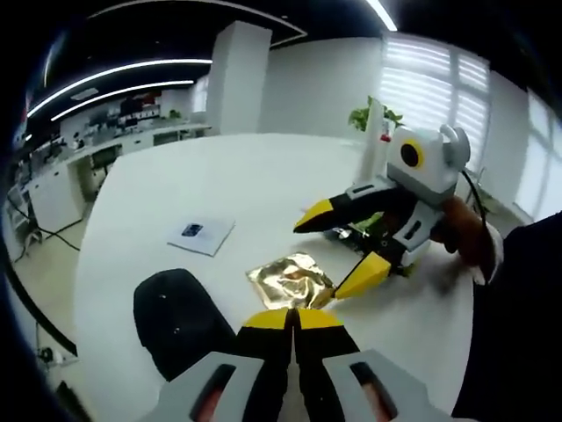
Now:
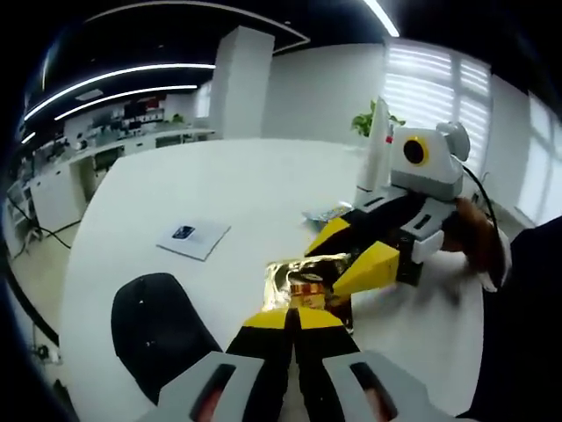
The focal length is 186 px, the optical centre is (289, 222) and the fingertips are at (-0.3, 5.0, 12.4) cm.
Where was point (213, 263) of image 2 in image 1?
[223, 258]
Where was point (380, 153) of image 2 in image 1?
[376, 148]
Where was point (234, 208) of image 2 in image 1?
[238, 205]
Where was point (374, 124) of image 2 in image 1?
[370, 121]
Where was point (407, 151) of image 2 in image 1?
[404, 153]
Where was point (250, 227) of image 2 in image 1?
[254, 223]
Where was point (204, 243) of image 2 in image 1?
[212, 240]
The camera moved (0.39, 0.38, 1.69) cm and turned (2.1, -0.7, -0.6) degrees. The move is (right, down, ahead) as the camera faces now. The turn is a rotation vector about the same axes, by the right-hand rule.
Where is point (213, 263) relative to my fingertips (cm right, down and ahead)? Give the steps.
Match in image 1: (223, 258)
Lens distortion: too large to triangulate
Estimated depth ≈ 15.0 cm
Right of the camera ≈ -6.6 cm
Down from the camera ≈ 3.6 cm
Offset = (right, down, depth) - fingertips = (-6.6, 3.6, 15.0) - (-0.3, 5.0, 12.4) = (-6.3, -1.4, 2.6) cm
If I closed now, would that point be between the fingertips? no
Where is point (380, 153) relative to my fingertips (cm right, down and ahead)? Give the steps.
Match in image 1: (376, 148)
Lens distortion: too large to triangulate
Estimated depth ≈ 25.6 cm
Right of the camera ≈ 14.4 cm
Down from the camera ≈ -10.9 cm
Offset = (right, down, depth) - fingertips = (14.4, -10.9, 25.6) - (-0.3, 5.0, 12.4) = (14.7, -15.9, 13.2) cm
If I closed now, would that point be between the fingertips? no
